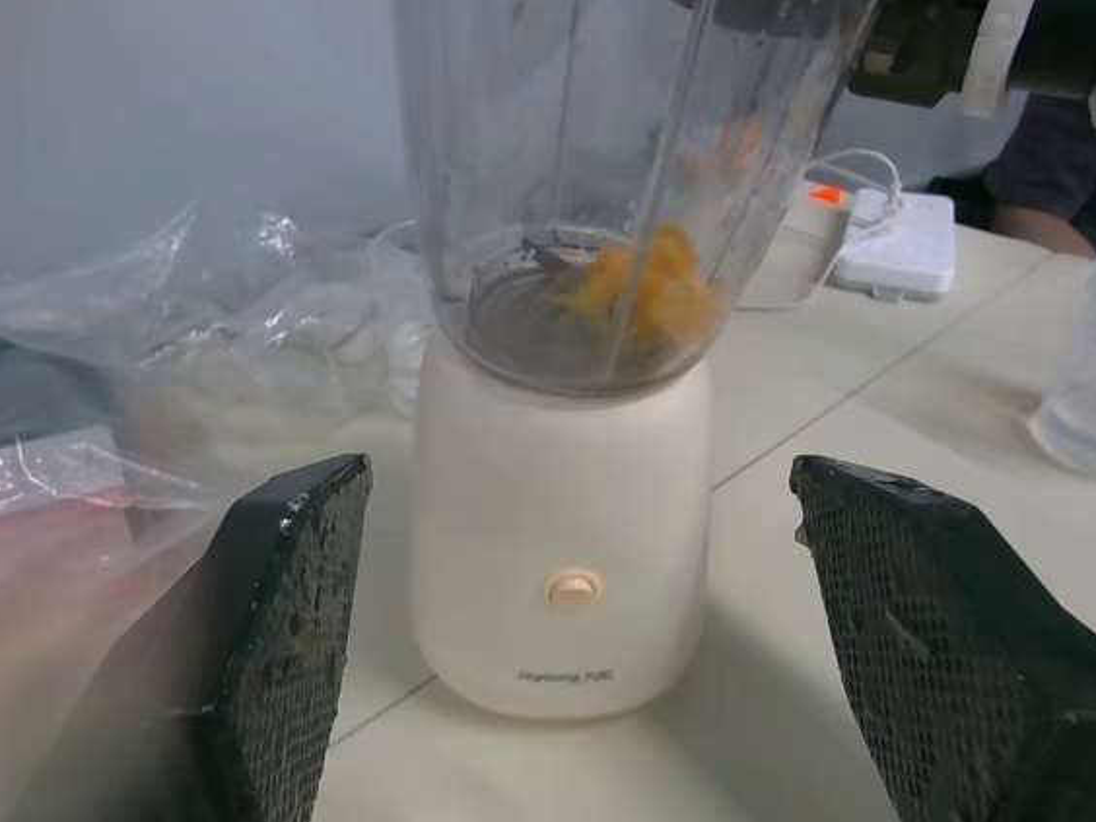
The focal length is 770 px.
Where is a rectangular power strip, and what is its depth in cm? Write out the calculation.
Pixel: (898, 261)
Edge pixels: (843, 241), (955, 252)
Size in pixels = sqrt((955 - 843)^2 + (252 - 241)^2) = 113 px
Physical size ≈ 9.1 cm
Depth = focal length * physical size / size in pixels = 770 * 9.1 / 113 = 62.0 cm
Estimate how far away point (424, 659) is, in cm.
34.6
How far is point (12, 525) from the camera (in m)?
0.37
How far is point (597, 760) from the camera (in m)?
0.30
